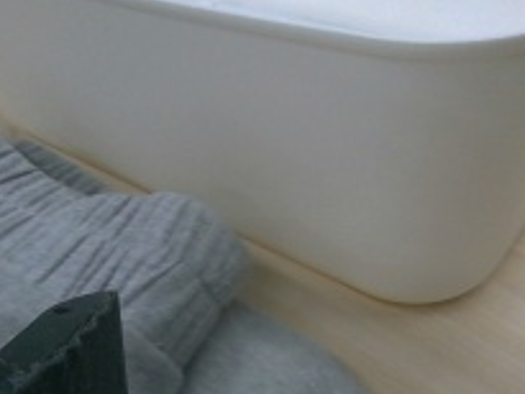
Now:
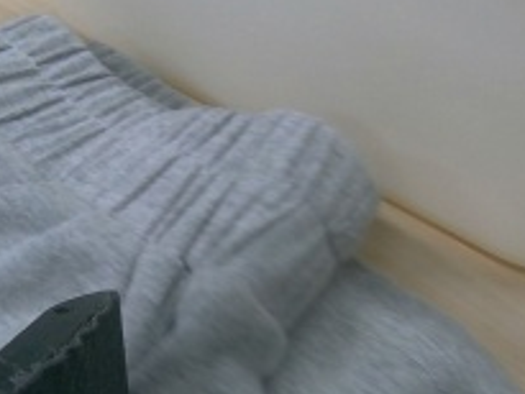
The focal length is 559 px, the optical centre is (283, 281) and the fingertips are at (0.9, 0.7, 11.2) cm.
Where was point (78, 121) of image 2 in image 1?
[8, 212]
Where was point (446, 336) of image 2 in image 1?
[309, 359]
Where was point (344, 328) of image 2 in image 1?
[234, 361]
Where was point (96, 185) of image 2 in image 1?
[23, 263]
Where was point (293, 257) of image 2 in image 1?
[174, 304]
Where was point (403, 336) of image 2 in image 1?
[275, 362]
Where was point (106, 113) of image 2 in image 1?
[32, 204]
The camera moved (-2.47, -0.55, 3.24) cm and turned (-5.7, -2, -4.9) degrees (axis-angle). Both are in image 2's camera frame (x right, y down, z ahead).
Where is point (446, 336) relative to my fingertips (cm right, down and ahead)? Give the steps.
Same point in image 1: (309, 359)
Lens distortion: small
Without the rotation = (309, 359) rotated by (5.7, 2, 4.9) degrees = (324, 306)
Disparity in x = 324 - 446 = -122 px
Pixels from centre = 324 - 283 = 41 px
Depth = (focal length × move right - pixels from centre × move ahead) / disparity = (559 × (-2.47) - 41 × 3.24) / (-122) = (-1380.73 - 132.84) / (-122) = -1513.57 / (-122) = 12.4 cm
Right of the camera = (x - centre x) × depth / focal length = (446 - 283) × 12.4 / 559 = 3.6 cm
Down from the camera = (y - centre y) × depth / focal length = (336 - 281) × 12.4 / 559 = 1.2 cm
Offset = (right, down, depth) - fingertips = (3.6, 1.2, 12.4) - (0.9, 0.7, 11.2) = (2.7, 0.5, 1.2) cm
Would the fingertips close on that exact spot? maybe
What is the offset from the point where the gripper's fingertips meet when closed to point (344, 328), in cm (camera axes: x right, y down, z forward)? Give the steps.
Same point in image 1: (234, 361)
Lens distortion: small
Without the rotation = (234, 361) rotated by (5.7, 2, 4.9) degrees = (250, 301)
Disparity in x = 250 - 344 = -94 px
Pixels from centre = 250 - 283 = -33 px
Depth = (focal length × move right - pixels from centre × move ahead) / disparity = (559 × (-2.47) - (-33) × 3.24) / (-94) = (-1380.73 - (-106.92)) / (-94) = -1273.81 / (-94) = 13.6 cm
Right of the camera = (x - centre x) × depth / focal length = (344 - 283) × 13.6 / 559 = 1.5 cm
Down from the camera = (y - centre y) × depth / focal length = (328 - 281) × 13.6 / 559 = 1.1 cm
Offset = (right, down, depth) - fingertips = (1.5, 1.1, 13.6) - (0.9, 0.7, 11.2) = (0.6, 0.4, 2.4) cm
Would the fingertips close on that exact spot? no
